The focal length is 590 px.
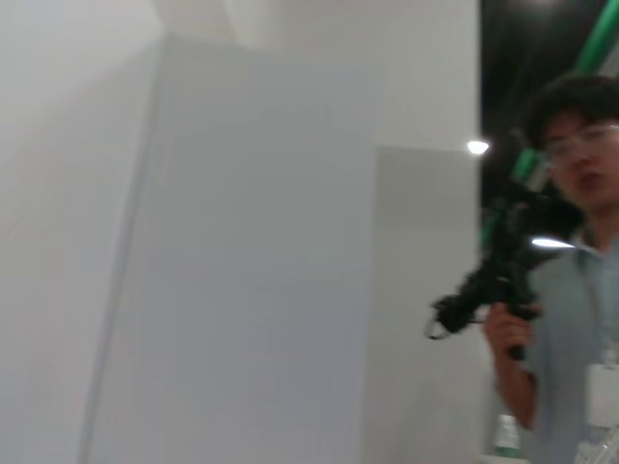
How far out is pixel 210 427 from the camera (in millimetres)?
819

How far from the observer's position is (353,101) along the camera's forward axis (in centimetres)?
99.3

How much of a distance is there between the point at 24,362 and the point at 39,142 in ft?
0.807

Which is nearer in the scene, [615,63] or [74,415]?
[74,415]

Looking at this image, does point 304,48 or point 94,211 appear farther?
point 304,48

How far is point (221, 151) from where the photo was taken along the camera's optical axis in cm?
94.2

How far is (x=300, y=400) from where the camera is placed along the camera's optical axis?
0.841 meters

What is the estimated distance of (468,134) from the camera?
6.786 ft

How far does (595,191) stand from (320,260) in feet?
1.590

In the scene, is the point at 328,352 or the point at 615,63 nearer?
the point at 328,352

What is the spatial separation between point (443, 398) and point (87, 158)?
1406 mm

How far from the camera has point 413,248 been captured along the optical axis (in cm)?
193.8

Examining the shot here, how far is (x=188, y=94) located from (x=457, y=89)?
141.0cm

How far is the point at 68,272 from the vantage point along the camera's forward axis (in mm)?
738

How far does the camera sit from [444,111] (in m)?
2.096

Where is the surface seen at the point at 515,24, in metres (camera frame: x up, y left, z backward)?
(1.358, -1.371, -3.836)

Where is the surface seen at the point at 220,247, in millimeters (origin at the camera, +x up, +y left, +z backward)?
(-20, 127, -895)
